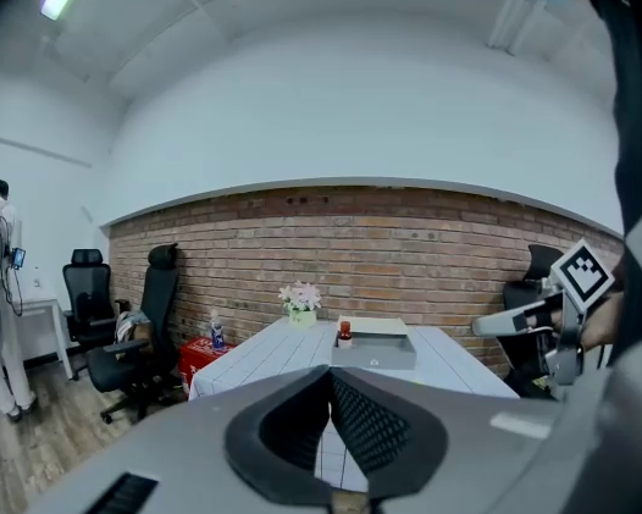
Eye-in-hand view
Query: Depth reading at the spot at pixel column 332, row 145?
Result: 81.0 cm
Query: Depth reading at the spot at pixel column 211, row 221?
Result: 108.4 cm
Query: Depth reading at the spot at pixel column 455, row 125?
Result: 68.8 cm
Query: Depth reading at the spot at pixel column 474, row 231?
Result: 78.8 cm
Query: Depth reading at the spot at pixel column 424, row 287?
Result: 82.3 cm
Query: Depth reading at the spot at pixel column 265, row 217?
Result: 100.7 cm
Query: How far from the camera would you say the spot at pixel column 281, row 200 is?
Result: 99.4 cm
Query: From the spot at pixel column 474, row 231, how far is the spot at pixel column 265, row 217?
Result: 111.6 cm
